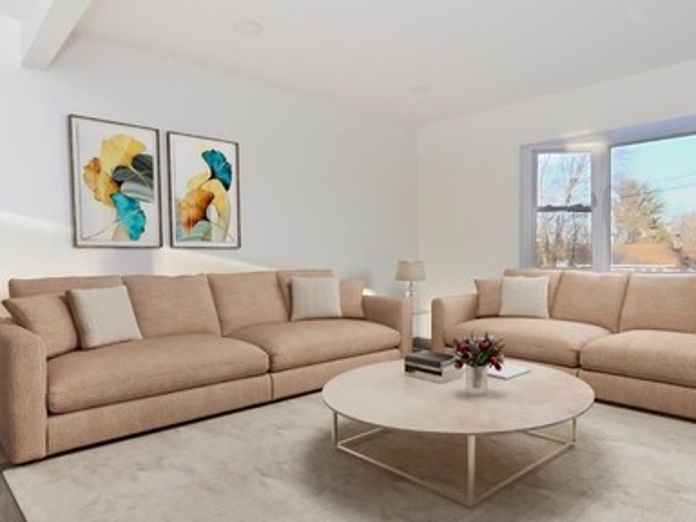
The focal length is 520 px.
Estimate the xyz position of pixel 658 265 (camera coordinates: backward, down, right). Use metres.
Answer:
(-4.21, 0.04, 2.70)

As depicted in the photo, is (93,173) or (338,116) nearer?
(93,173)

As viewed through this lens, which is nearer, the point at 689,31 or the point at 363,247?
the point at 689,31

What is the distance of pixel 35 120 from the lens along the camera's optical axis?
3733mm

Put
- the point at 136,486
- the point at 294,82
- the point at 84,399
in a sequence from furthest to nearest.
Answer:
the point at 294,82 > the point at 84,399 > the point at 136,486

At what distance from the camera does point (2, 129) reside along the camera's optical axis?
362 cm

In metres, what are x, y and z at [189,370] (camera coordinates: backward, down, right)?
(-3.11, 0.63, -0.88)

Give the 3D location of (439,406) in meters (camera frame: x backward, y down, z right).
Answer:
(-2.20, 0.63, 0.40)

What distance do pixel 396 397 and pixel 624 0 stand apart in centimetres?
260

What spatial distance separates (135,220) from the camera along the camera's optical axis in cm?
406

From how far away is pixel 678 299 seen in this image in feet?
11.4

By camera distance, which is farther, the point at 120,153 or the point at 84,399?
the point at 120,153

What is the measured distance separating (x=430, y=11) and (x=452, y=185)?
8.45 feet

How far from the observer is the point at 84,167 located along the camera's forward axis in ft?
12.7

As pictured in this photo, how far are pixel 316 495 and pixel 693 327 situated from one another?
2.85 m

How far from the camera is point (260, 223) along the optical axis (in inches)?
185

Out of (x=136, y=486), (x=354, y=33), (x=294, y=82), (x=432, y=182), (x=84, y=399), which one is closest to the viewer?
(x=136, y=486)

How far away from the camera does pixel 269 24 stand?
351 centimetres

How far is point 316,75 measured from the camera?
14.6ft

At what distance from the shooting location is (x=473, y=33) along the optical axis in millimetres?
3477

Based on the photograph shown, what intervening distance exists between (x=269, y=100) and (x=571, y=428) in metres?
3.66

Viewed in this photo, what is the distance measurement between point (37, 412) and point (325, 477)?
1.42 metres

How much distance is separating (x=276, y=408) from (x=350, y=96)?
303cm
